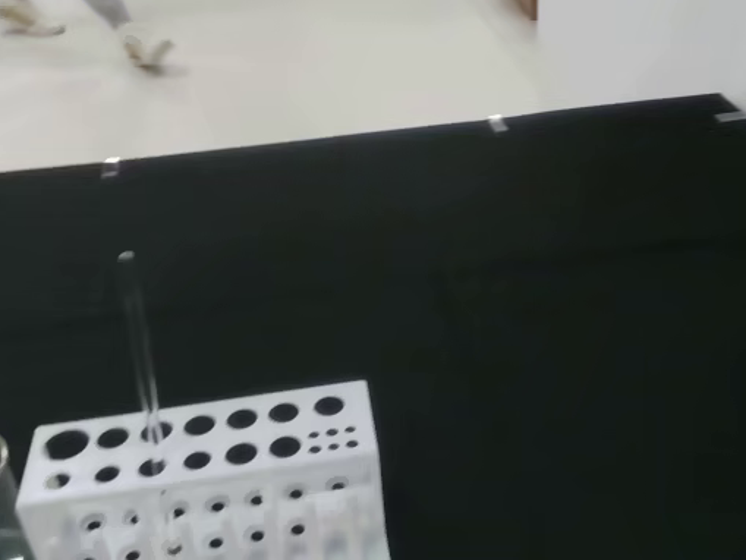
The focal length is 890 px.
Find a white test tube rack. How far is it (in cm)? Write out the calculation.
Position in the image: (201, 472)
Edge pixels: (17, 502), (378, 469)
Span in the image = √((378 - 17)² + (502 - 469)²) = 363 px
Actual span ≈ 22.5 cm
Depth = focal length × actual span / span in the image = 890 × 22.5 / 363 = 55.2 cm
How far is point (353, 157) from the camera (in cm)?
114.3
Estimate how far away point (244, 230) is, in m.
0.997
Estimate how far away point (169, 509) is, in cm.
60.0
